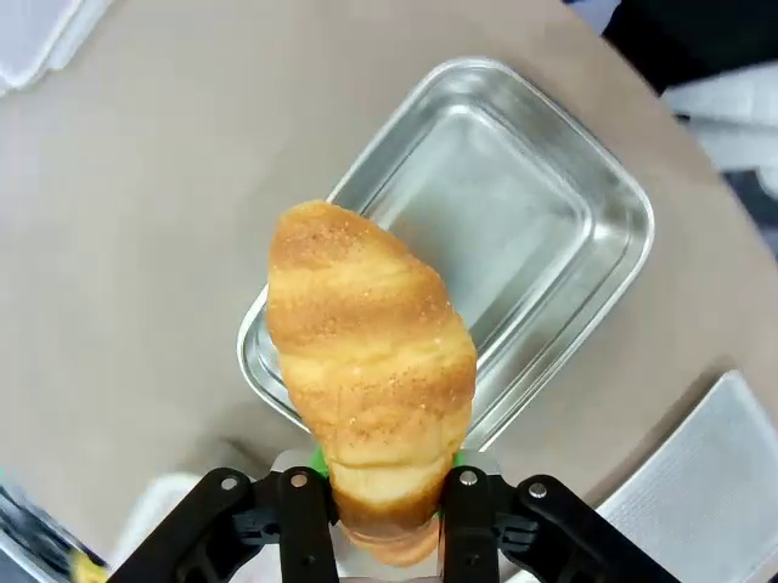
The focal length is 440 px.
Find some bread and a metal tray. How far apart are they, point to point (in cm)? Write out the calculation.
Bread: pixel (371, 339), depth ≈ 10.0 cm
Metal tray: pixel (501, 193), depth ≈ 22.2 cm
Offset in the image plane ≈ 9.0 cm
Depth offset = 22.2 - 10.0 = 12.2 cm
Total distance = √(offset in the image plane² + depth offset²) = √(9.0² + 12.2²) = 15.2 cm
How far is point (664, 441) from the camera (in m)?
0.260
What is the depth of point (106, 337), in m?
0.258
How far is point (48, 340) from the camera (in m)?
0.263
